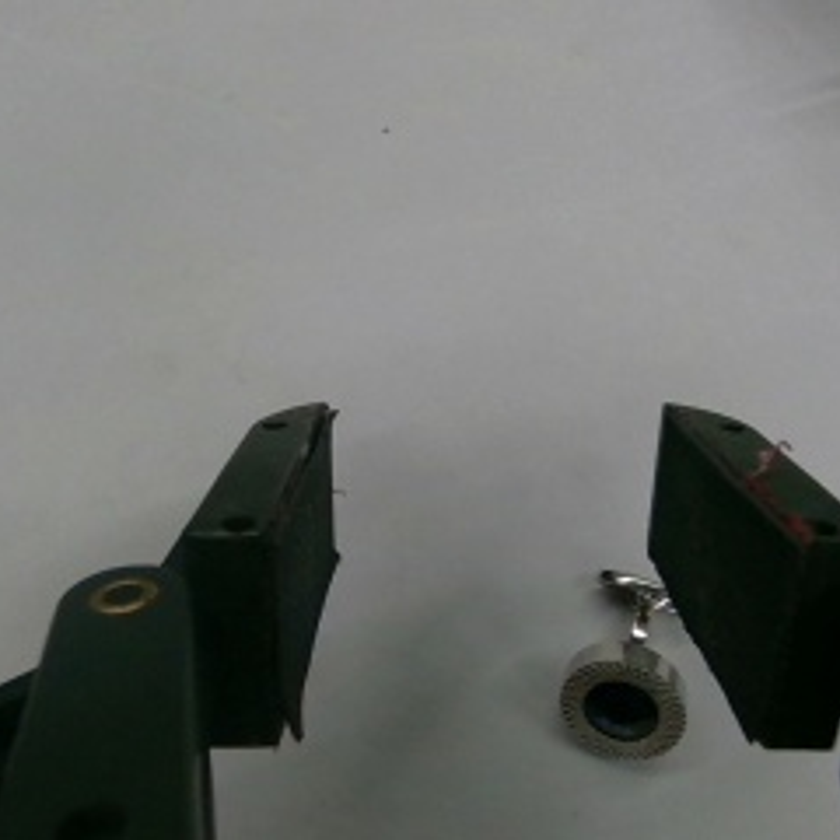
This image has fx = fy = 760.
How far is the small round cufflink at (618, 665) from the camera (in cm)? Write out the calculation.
True size ~ 1.5 cm
Endpoints: (568, 665), (673, 665)
Size in the image = 673 - 568 = 105 px
Distance from the camera = focal length * true size / size in the image = 760 * 1.5 / 105 = 10.9 cm
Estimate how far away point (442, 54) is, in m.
0.198
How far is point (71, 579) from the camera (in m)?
0.131
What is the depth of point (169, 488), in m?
0.139
